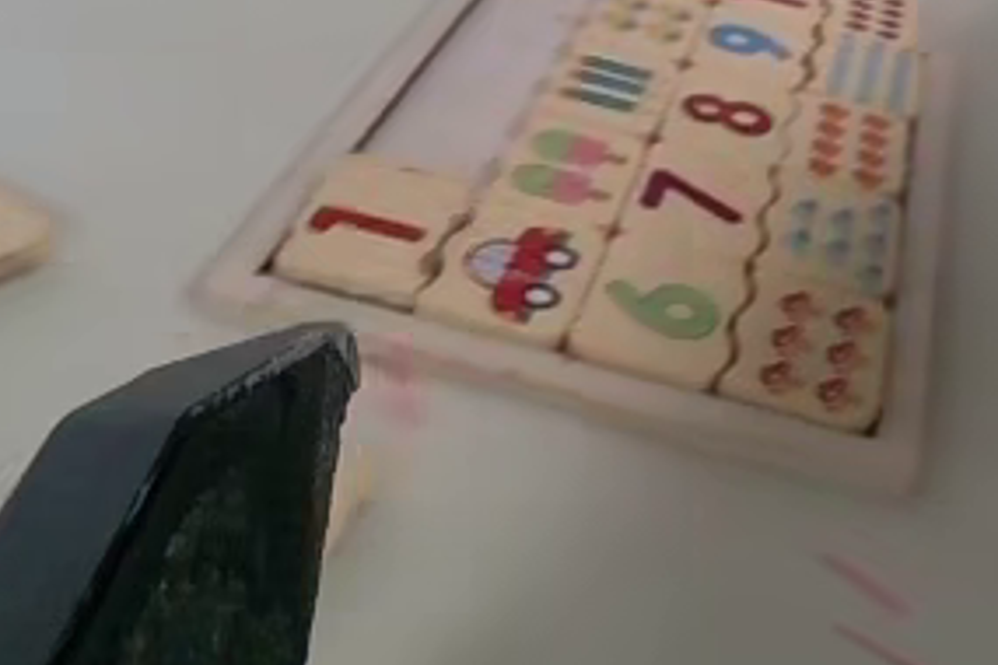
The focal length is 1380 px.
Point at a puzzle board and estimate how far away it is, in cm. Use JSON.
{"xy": [628, 187], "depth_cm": 28.4}
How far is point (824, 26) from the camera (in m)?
0.358
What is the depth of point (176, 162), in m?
0.266
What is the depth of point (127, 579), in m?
0.065
